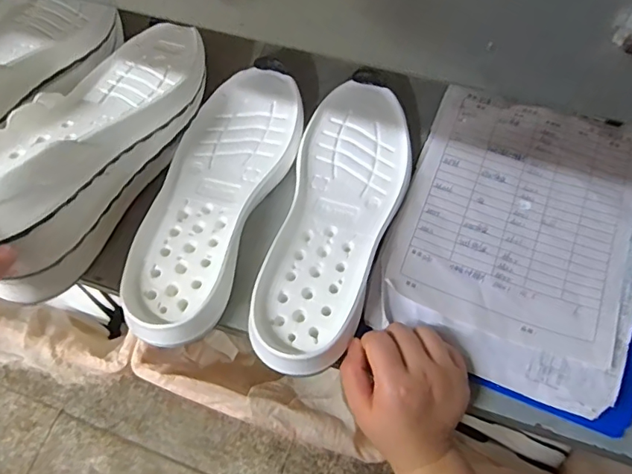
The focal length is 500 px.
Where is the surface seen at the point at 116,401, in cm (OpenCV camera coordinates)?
(-53.7, 44.3, 134.6)

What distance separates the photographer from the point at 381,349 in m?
0.372

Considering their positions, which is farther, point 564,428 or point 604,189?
point 604,189

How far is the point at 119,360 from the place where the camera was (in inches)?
34.11

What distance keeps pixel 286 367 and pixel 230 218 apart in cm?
14.1

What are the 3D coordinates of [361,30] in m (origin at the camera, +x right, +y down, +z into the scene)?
(0.008, -0.035, 0.084)

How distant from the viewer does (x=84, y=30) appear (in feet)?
1.614

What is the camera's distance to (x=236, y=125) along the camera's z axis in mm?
498

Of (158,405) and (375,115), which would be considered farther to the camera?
(158,405)

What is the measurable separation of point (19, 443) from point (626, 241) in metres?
1.475

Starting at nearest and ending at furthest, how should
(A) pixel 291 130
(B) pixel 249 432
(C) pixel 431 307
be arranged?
(C) pixel 431 307 → (A) pixel 291 130 → (B) pixel 249 432

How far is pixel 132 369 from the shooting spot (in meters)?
0.857

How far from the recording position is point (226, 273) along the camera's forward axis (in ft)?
1.378

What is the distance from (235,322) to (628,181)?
37.9 centimetres

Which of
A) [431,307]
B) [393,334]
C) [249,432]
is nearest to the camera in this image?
[393,334]

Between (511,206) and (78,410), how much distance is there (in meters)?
1.293

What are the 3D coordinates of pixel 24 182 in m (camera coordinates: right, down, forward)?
(-0.200, -0.038, 0.343)

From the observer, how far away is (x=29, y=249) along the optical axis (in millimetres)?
386

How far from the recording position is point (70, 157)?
14.69 inches

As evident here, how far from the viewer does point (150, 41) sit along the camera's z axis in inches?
19.93

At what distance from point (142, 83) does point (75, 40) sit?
3.03 inches

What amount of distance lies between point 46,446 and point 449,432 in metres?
1.296

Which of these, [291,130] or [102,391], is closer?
[291,130]
